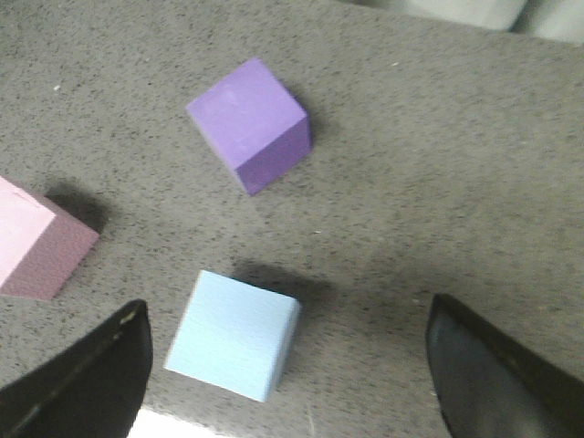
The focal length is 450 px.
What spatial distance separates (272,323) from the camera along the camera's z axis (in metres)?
0.257

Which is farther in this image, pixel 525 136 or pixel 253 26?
pixel 253 26

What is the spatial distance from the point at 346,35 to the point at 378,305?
0.223m

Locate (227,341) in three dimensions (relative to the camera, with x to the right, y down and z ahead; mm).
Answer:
(-35, 76, 256)

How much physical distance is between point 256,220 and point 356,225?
0.075m

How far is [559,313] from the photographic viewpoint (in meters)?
0.306

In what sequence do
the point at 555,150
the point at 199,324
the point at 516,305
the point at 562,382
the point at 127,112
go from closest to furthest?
the point at 562,382
the point at 199,324
the point at 516,305
the point at 555,150
the point at 127,112

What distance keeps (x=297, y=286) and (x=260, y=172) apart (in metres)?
0.085

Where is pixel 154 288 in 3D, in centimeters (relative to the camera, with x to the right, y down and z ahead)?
(-9.9, 5.9, 33.1)

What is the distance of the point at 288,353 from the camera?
311 millimetres

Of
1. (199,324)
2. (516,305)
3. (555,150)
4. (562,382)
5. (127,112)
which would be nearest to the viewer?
(562,382)

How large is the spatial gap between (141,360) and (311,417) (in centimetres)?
22.3

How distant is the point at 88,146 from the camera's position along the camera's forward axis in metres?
0.367

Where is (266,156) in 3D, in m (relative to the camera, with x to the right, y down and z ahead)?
(-0.015, -0.035, 0.304)

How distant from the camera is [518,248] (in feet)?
1.050

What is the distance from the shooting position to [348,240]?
13.02 inches

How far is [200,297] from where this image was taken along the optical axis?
0.265 m

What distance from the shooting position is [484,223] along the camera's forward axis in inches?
12.87

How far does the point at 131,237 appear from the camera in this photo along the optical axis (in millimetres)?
343

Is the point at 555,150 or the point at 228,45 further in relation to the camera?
the point at 228,45

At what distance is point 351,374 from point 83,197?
0.793 ft

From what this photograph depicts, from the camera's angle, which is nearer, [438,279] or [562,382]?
[562,382]

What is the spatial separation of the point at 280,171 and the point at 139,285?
0.134 m
